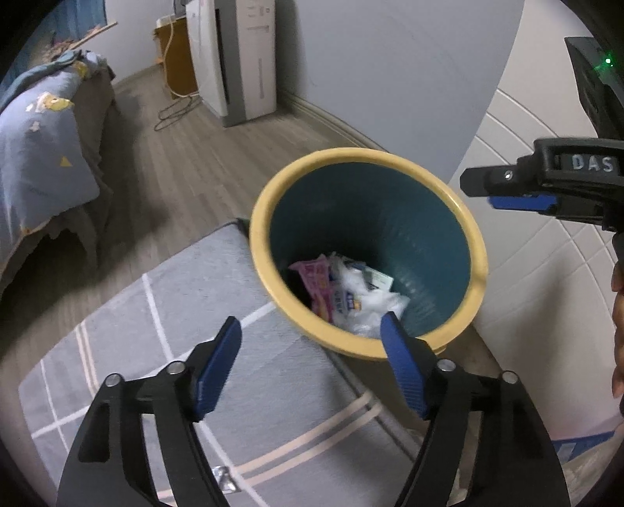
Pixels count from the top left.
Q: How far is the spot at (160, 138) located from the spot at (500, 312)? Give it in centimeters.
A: About 124.2 centimeters, straight-line.
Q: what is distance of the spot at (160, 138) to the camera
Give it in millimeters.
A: Roughly 766 millimeters from the viewpoint.
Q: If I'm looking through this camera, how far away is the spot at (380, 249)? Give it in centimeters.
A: That's 42.3 centimeters.
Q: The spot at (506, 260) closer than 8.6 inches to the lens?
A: no
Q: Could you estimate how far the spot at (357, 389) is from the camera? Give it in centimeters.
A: It's about 18.1 centimeters away.
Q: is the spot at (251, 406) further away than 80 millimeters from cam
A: yes
